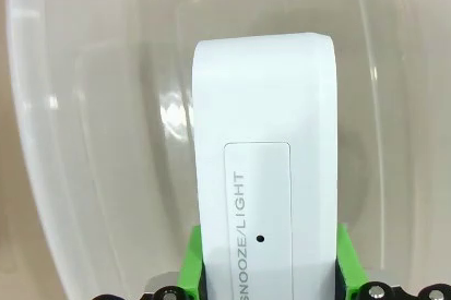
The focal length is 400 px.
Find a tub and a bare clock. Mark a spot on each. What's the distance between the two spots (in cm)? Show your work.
Tub: at (25, 30), depth ≈ 13.4 cm
Bare clock: at (262, 140), depth ≈ 11.6 cm
Gap across the image ≈ 10.3 cm
Depth gap = 13.4 - 11.6 = 1.8 cm
Total distance = √(gap across the image² + depth gap²) = √(10.3² + 1.8²) = 10.5 cm
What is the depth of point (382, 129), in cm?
24.2
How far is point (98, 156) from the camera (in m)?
0.25
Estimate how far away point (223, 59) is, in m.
0.11
